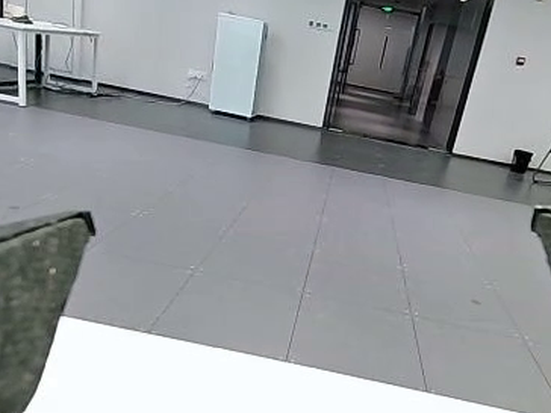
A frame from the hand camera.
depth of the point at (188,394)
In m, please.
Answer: Looking through the camera, the point at (188,394) is about 0.41 m away.
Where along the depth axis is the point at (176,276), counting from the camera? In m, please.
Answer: From the viewpoint of this photo, the point at (176,276) is 1.81 m away.
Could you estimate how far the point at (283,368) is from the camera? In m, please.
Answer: Along the camera's viewing axis, the point at (283,368) is 0.46 m out.
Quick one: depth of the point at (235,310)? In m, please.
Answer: In this image, the depth of the point at (235,310) is roughly 1.64 m.
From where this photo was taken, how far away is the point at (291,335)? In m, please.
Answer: Relative to the camera, the point at (291,335) sits at a depth of 1.54 m.
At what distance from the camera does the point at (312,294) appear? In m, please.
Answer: The distance between the lens and the point at (312,294) is 1.79 m.
